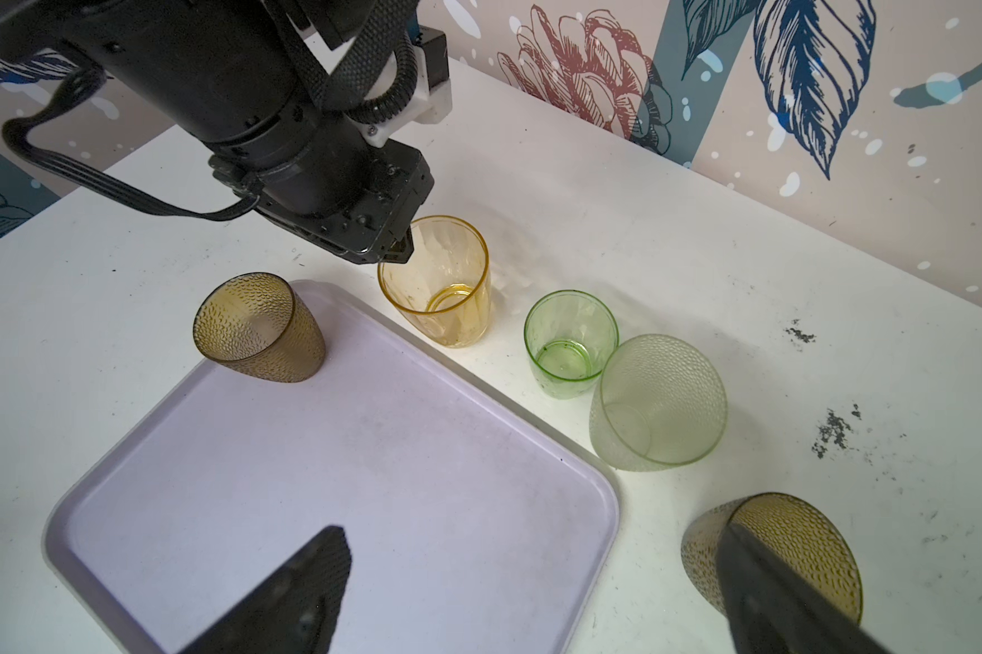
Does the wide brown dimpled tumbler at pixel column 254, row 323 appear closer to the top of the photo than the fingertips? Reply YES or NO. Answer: YES
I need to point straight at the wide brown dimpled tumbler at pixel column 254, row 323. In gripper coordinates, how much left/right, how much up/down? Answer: left 24.4 centimetres, then down 5.9 centimetres
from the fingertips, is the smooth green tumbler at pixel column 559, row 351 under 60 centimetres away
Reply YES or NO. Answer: YES
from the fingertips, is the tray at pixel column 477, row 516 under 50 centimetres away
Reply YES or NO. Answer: YES
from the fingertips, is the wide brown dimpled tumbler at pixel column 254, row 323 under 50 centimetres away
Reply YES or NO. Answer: YES
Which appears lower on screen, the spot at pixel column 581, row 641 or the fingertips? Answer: the spot at pixel column 581, row 641
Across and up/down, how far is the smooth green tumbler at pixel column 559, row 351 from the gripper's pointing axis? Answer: right 2.9 centimetres, then down 9.8 centimetres
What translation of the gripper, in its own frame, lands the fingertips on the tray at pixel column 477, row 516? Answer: left 4.3 centimetres, then down 17.6 centimetres, then forward 14.6 centimetres
